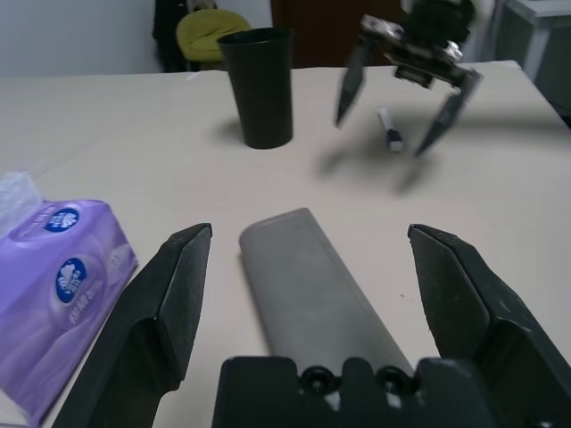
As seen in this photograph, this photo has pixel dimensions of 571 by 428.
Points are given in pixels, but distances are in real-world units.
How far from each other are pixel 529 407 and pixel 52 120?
73.0 cm

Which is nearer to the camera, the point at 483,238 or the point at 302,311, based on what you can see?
the point at 302,311

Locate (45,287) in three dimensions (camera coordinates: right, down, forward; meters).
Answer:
(-0.128, 0.039, 0.185)

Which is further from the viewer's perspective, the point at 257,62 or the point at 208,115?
the point at 208,115

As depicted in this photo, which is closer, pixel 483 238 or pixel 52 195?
pixel 483 238

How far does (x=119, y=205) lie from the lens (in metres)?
0.350

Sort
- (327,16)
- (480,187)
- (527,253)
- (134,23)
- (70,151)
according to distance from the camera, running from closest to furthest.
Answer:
1. (527,253)
2. (480,187)
3. (70,151)
4. (134,23)
5. (327,16)

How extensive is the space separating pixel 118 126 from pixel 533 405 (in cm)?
59.2

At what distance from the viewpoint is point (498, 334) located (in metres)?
0.076

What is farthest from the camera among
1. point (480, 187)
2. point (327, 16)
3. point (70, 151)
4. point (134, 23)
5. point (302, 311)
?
point (327, 16)

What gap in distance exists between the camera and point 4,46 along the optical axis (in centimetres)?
121.6

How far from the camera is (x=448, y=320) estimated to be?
0.306 feet

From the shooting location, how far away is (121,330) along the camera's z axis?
2.89 inches

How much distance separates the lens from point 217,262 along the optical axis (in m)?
0.268

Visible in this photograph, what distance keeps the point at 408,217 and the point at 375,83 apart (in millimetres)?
363

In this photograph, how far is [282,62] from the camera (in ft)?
1.196

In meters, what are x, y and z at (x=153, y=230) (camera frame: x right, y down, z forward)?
(-0.117, 0.014, 0.311)

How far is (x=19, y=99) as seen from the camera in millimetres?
754

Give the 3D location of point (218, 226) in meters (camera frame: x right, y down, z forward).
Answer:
(-0.058, 0.010, 0.306)

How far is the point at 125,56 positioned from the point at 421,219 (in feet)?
6.733

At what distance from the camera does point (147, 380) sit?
7.9 cm

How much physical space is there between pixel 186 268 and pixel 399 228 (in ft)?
0.706

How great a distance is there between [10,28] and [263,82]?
140.6 cm
